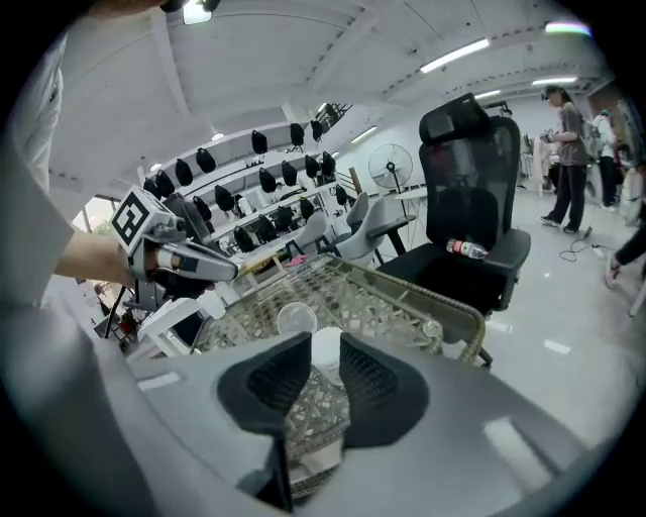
Less than 10 inches between the lens and the white cotton swab container seen at (325,349)?
A. Yes
B. No
A
In terms of distance to the camera, which is greater: the point at (412,275) or the point at (317,136)?
A. the point at (412,275)
B. the point at (317,136)
B
Range to the point at (312,303)?
A. 10.0 inches
B. 16.4 inches
B
Guess how far the point at (361,309) is from the lens.
A. 49.9 inches
B. 12.8 inches
C. 31.7 inches
D. 20.1 inches
B
